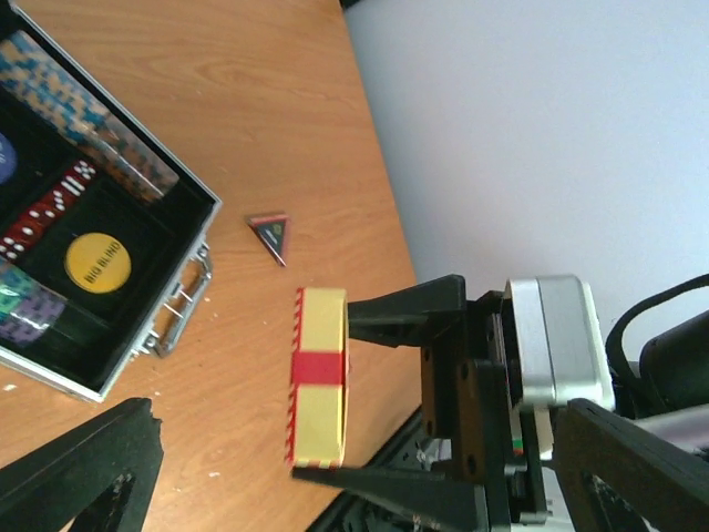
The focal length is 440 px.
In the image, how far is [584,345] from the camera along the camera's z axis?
0.442ft

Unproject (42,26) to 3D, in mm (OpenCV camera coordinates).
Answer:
(-250, -196, 348)

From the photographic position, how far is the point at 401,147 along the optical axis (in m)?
0.79

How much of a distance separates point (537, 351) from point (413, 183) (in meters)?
0.68

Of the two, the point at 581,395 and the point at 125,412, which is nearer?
the point at 125,412

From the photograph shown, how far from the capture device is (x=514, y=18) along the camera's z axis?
2.137 feet

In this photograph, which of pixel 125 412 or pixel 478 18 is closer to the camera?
pixel 125 412

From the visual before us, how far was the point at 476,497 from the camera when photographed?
6.57 inches

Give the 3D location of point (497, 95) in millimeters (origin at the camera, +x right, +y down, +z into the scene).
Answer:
(234, -273, 687)

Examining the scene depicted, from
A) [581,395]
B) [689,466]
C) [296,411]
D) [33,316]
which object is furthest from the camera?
[33,316]

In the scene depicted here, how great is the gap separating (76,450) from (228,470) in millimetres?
381

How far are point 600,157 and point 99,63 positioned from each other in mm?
639

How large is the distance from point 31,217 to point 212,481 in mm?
264

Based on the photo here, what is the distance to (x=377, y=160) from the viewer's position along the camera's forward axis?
2.429 feet

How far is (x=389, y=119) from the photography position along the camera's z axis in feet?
2.61

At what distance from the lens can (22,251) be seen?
290 millimetres

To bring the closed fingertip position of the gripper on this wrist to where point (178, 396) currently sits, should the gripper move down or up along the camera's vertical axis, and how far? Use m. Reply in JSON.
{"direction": "down", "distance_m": 0.079}

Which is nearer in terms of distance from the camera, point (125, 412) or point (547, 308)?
point (125, 412)

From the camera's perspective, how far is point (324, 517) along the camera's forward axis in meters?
0.49

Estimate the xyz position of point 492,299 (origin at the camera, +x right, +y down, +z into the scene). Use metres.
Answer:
(0.068, 0.016, 0.209)

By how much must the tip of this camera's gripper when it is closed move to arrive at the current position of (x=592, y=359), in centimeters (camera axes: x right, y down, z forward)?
(7.3, -0.6, 3.8)

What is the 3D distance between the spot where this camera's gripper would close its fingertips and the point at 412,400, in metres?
0.62

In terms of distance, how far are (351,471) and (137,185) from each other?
29.1 centimetres

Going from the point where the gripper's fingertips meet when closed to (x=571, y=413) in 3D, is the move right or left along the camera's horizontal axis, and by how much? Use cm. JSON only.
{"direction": "right", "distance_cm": 4.3}

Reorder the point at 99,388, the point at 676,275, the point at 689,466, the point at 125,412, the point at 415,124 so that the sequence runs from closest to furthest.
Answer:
the point at 689,466
the point at 125,412
the point at 99,388
the point at 676,275
the point at 415,124

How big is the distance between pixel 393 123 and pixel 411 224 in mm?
187

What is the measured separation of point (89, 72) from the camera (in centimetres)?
37.1
